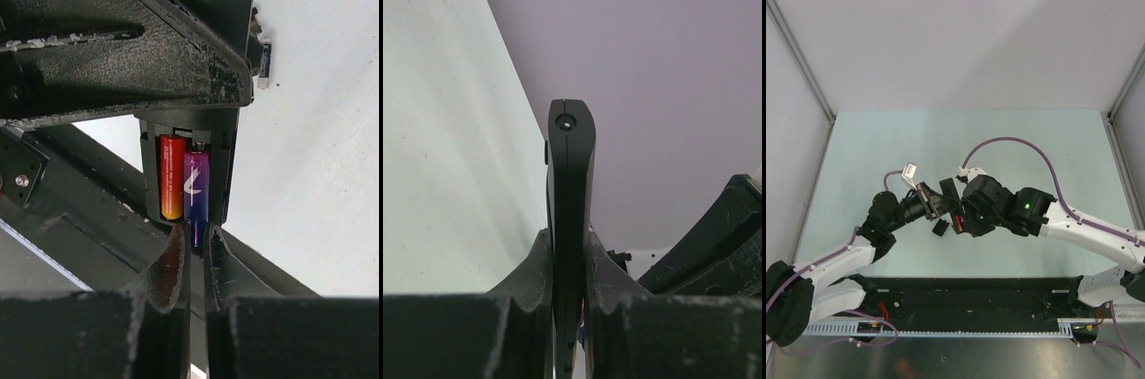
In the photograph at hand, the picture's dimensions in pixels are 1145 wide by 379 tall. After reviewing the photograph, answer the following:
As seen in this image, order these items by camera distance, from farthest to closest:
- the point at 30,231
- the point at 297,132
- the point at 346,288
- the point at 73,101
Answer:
the point at 30,231 → the point at 346,288 → the point at 297,132 → the point at 73,101

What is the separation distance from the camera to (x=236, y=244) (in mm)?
355

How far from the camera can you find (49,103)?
4.46 inches

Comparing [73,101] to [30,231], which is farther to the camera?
[30,231]

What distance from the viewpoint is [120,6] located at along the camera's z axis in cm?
9.5

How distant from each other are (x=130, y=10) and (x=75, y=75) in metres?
0.03

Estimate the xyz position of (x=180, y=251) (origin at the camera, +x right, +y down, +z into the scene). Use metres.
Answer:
(-0.003, 0.020, 0.109)

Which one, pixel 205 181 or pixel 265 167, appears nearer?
pixel 205 181

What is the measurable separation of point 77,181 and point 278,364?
38.3 cm

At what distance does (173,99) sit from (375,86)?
246 millimetres

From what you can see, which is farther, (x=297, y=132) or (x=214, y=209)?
(x=297, y=132)

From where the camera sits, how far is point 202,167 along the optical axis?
0.434 feet

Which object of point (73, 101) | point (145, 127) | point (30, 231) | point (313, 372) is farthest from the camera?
point (30, 231)

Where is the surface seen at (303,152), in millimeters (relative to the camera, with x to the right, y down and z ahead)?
(106, -34, 312)

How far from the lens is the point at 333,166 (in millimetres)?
308

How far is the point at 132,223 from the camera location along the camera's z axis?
0.38 meters

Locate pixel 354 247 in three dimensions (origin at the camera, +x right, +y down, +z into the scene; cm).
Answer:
(15.8, 5.6, 31.9)

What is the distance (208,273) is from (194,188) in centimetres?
4.8

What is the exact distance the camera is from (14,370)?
0.03m

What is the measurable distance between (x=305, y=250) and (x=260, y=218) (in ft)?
0.18

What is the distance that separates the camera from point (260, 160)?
32.6cm

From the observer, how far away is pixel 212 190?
0.14 m
